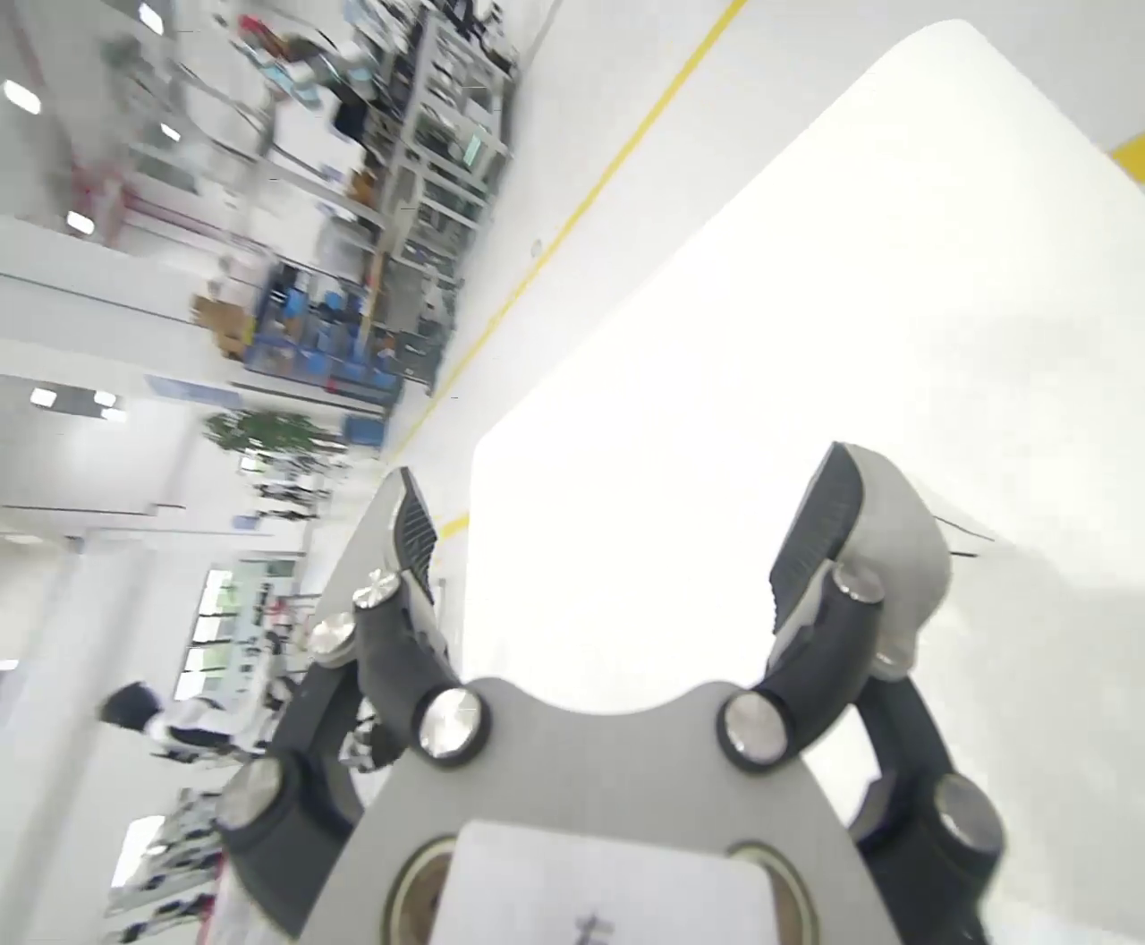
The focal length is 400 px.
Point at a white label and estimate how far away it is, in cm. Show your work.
Position in the image: (519, 884)
Edges: (446, 883), (769, 883)
Apparent size = 769 - 446 = 323 px
Actual size ≈ 3.5 cm
Distance = focal length × actual size / apparent size = 400 × 3.5 / 323 = 4.3 cm
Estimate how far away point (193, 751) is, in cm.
207.0
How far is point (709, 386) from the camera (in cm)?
44.9
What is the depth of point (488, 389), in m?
2.908
